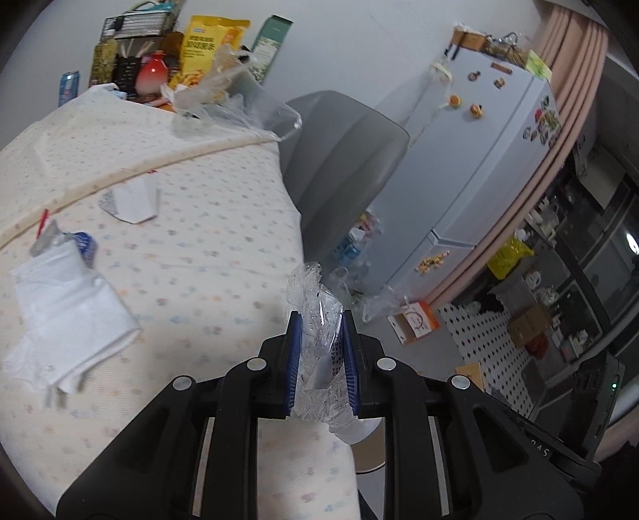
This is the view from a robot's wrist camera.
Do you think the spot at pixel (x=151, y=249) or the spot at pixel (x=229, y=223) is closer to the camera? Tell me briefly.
Going with the spot at pixel (x=151, y=249).
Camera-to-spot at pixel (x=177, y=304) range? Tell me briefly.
Estimated at 18 centimetres.
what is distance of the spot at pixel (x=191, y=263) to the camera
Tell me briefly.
About 22 centimetres from the camera.
